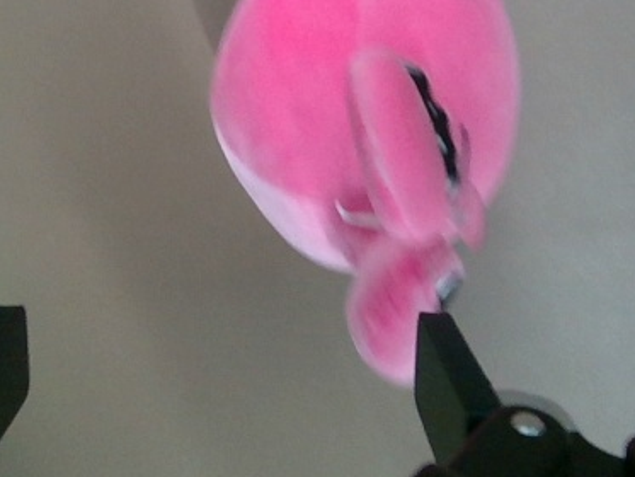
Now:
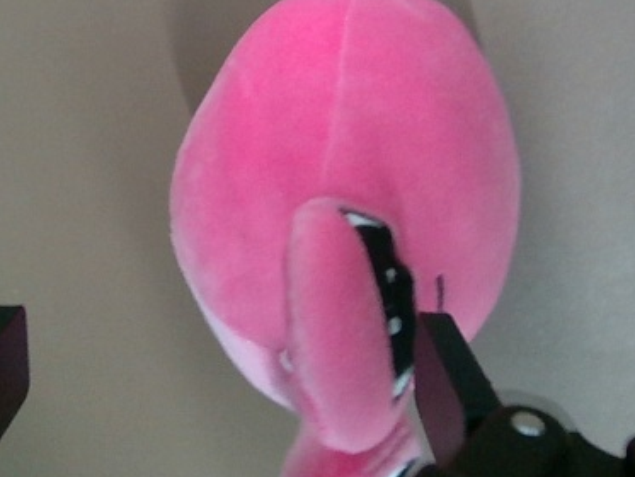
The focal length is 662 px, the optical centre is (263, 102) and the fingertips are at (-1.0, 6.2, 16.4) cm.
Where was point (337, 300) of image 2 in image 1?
[403, 116]
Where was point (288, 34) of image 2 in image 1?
out of view
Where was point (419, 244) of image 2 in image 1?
[447, 94]
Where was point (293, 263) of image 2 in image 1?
[359, 94]
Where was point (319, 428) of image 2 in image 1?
[394, 224]
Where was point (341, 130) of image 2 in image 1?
[369, 9]
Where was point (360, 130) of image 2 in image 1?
[385, 7]
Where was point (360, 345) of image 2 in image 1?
[423, 149]
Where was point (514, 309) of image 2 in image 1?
[517, 188]
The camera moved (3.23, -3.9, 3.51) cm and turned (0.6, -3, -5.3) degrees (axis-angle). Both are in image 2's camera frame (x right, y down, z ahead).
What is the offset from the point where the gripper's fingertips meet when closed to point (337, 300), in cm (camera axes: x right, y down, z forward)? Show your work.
Match in image 1: (403, 116)
Lens distortion: small
Corrected for the turn = (403, 116) rotated by (-0.6, 3, 5.3) degrees = (437, 138)
Disparity in y = 138 - 300 = -162 px
Pixels from centre = 138 - 102 = 36 px
Depth = (focal length * move down - pixels from centre * move ahead) / disparity = (662 * (-3.9) - 36 * 3.51) / (-162) = (-2581.8 - 126.36) / (-162) = -2708.16 / (-162) = 16.7 cm
Right of the camera = (x - centre x) * depth / focal length = (337 - 263) * 16.7 / 662 = 1.9 cm
Down from the camera = (y - centre y) * depth / focal length = (300 - 102) * 16.7 / 662 = 5.0 cm
From the fingertips = (right, down, depth) - fingertips = (1.9, 5.0, 16.7) - (-1.0, 6.2, 16.4) = (2.9, -1.2, 0.3) cm
If I closed now, would that point be between the fingertips? maybe
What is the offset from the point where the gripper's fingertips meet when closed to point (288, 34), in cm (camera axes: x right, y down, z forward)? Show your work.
Match in image 1: out of view, so can't triangulate
Depth: about 25.1 cm
Right of the camera = (x - centre x) * depth / focal length = (288 - 263) * 25.1 / 662 = 0.9 cm
Down from the camera = (y - centre y) * depth / focal length = (34 - 102) * 25.1 / 662 = -2.6 cm
From the fingertips = (right, down, depth) - fingertips = (0.9, -2.6, 25.1) - (-1.0, 6.2, 16.4) = (1.9, -8.8, 8.7) cm
If I closed now, would that point be between the fingertips? no
